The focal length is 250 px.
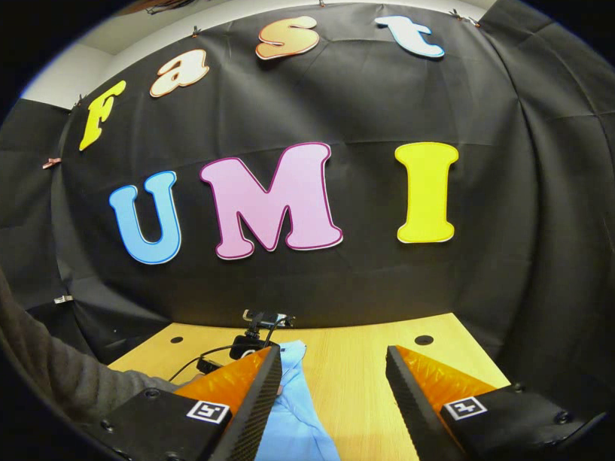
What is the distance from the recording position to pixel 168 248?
25.75 inches

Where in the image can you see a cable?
(216, 350)

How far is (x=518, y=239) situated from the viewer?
528mm

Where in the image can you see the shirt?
(298,447)

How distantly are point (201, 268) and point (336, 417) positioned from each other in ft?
1.91

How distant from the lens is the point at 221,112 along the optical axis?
565 mm

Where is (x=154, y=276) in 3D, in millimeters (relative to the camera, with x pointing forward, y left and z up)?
(695, 532, -168)

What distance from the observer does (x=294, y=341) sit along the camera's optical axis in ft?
2.17

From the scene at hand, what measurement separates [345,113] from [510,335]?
0.98 m

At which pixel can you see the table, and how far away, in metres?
(358, 387), 0.412 metres

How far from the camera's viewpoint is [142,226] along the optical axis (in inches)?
25.30

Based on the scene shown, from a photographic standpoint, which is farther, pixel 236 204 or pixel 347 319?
pixel 347 319

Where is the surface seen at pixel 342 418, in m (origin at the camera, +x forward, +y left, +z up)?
(0.319, -0.055, -0.405)

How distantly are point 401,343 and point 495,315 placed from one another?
0.39 metres

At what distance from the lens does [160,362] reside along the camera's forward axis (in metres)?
0.54

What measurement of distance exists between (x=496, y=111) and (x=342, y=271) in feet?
2.42

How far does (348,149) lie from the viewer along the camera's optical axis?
0.56 meters

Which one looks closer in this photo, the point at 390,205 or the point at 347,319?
the point at 390,205

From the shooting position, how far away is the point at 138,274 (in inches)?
27.32
